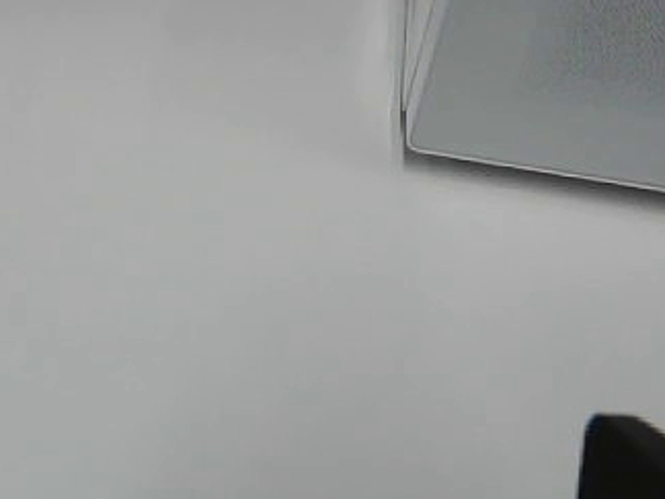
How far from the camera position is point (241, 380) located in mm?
439

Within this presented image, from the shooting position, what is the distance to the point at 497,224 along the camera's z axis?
52.1 centimetres

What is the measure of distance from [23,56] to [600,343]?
344mm

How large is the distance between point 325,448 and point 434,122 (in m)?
0.178

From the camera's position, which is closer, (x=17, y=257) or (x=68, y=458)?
(x=68, y=458)

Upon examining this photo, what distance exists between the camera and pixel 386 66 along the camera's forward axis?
59.6cm

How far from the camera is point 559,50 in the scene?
0.472m

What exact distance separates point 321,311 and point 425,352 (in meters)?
0.051

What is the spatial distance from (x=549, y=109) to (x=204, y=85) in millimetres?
190

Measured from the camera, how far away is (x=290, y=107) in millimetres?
561

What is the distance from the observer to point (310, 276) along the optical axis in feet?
1.586

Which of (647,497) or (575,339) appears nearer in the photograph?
(647,497)

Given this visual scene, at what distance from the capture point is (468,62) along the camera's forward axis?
480 millimetres

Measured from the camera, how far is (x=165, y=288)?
0.467m

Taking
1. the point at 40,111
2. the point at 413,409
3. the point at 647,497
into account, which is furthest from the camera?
the point at 40,111

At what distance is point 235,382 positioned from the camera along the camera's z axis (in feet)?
1.436

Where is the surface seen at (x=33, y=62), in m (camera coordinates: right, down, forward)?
(-0.168, -0.105, 0.559)

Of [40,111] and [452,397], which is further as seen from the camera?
[40,111]

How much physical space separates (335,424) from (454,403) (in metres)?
0.054

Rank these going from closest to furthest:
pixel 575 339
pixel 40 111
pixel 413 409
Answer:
pixel 413 409 < pixel 575 339 < pixel 40 111

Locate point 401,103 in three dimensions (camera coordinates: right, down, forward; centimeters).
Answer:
(3.8, -8.2, 56.9)

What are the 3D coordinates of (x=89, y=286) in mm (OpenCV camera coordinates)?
(-112, 17, 461)

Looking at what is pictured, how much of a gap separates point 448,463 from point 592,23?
0.664 feet
